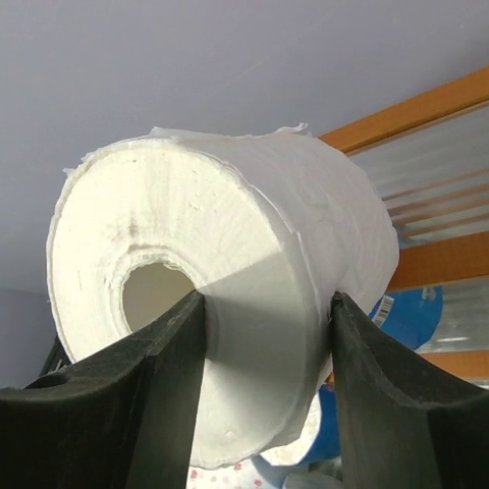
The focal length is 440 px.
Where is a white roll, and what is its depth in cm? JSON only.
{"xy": [243, 218], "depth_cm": 12.3}
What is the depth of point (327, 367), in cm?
13.8
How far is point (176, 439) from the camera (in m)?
0.10
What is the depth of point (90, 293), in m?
0.16
